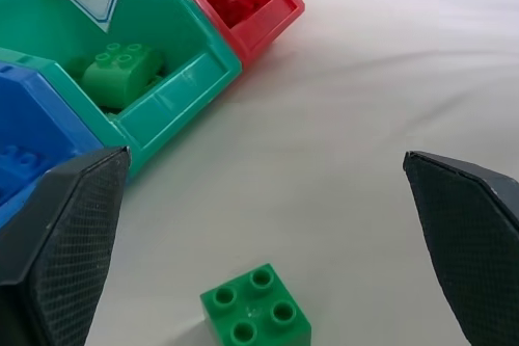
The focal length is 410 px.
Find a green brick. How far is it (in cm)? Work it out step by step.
Pixel: (256, 318)
Edge pixels: (220, 341), (297, 305)
Span in the image = √((297 − 220)² + (341 − 305)²) = 85 px
True span ≈ 3.0 cm
Depth = focal length × true span ÷ span in the image = 410 × 3.0 ÷ 85 = 14.5 cm
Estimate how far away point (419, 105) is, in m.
0.284
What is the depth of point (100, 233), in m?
0.081
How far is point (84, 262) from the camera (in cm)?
7.3
